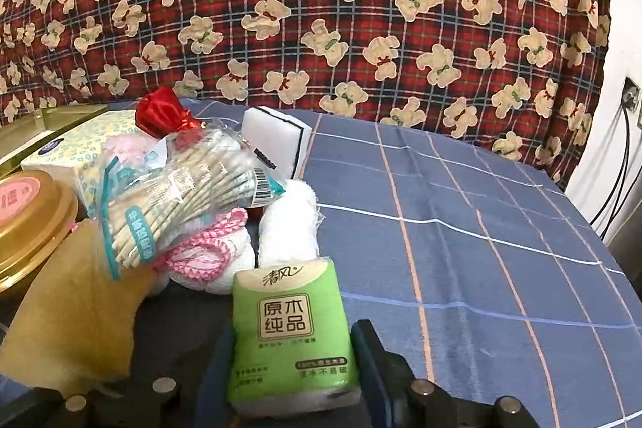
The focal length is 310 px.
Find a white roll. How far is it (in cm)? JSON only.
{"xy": [291, 220], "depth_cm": 17.8}
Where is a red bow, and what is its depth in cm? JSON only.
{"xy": [160, 115], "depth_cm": 16.9}
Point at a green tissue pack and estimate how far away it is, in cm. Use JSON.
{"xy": [294, 365], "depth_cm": 10.5}
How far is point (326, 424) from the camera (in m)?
0.114
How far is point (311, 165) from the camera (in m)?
0.304
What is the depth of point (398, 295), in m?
0.176
